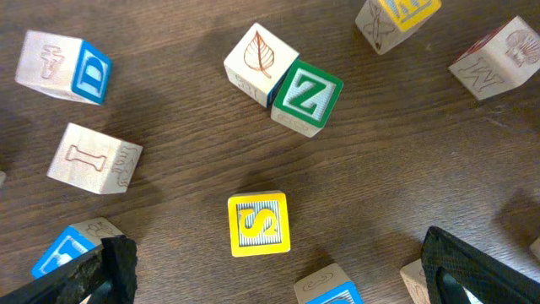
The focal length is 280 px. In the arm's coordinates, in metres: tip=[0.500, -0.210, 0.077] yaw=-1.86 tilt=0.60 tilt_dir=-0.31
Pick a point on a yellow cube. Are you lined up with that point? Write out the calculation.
Yellow cube: pixel (257, 209)
Spot straight below the gripper: (266, 230)
Error right in the picture ≈ -0.005 m
Error up in the picture ≈ 0.010 m
Picture right, in the arm's axes = (cos(yaw), sin(yaw)) = (cos(-1.86), sin(-1.86)) = (-0.285, -0.958)
Picture up, in the arm's axes = (-sin(yaw), cos(yaw)) = (0.958, -0.285)
Move = error right × picture right + error up × picture up = -0.005 × (-0.285, -0.958) + 0.010 × (0.958, -0.285) = (0.011, 0.002) m
Goal = tip + move = (0.500, -0.210) + (0.011, 0.002) = (0.511, -0.208) m
Length of the move = √(0.011² + 0.002²) = 0.011 m
Lined up (within 0.02 m)? 0.011 < 0.02, so yes
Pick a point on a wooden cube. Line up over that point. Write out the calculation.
Wooden cube: pixel (96, 159)
Spot straight below the gripper: (266, 230)
Error right in the picture ≈ -0.092 m
Error up in the picture ≈ 0.036 m
Picture right, in the arm's axes = (cos(yaw), sin(yaw)) = (cos(-1.86), sin(-1.86)) = (-0.285, -0.958)
Picture up, in the arm's axes = (-sin(yaw), cos(yaw)) = (0.958, -0.285)
Move = error right × picture right + error up × picture up = -0.092 × (-0.285, -0.958) + 0.036 × (0.958, -0.285) = (0.061, 0.078) m
Goal = tip + move = (0.500, -0.210) + (0.061, 0.078) = (0.561, -0.132) m
Length of the move = √(0.061² + 0.078²) = 0.099 m
Already lined up (within 0.02 m)? 0.099 ≥ 0.02, so no
